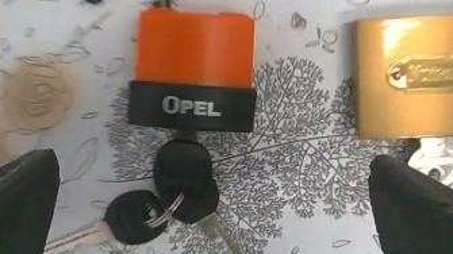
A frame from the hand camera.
### Need the left-right offset of the padlock located at 433,73 wrt the fingertips.
It comes to 0.080 meters right.

### Question for the scene: gripper goes 0.09 meters ahead in its facing direction — is the key located at 433,158 still beyond it? Answer yes or no.
no

### If the end effector travels 0.02 meters straight along where it's pointed, does it stop short of the padlock located at 433,73? Answer yes or no.
yes

### how much to nudge the hand left or right for the key located at 433,158
Probably 0.088 meters right.

